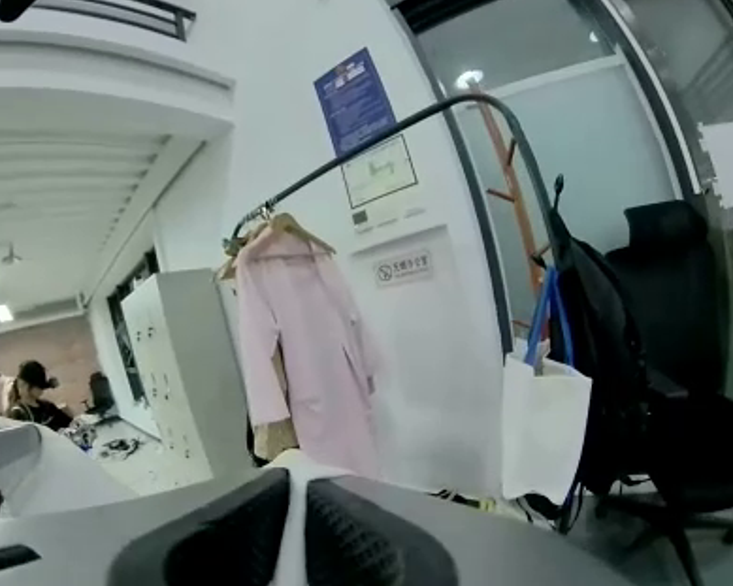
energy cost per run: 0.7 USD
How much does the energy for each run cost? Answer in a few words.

0.7 USD

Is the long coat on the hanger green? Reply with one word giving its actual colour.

Pink

In this image, which is closer: the point at column 443, row 262 or the point at column 168, row 379?

the point at column 443, row 262

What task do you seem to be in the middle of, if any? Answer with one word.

Unclear

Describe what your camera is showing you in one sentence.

Clothes and bags hang from a dark rack by a white wall with posters, with a black office chair on the right and a person in a dark cap in the background on the left.

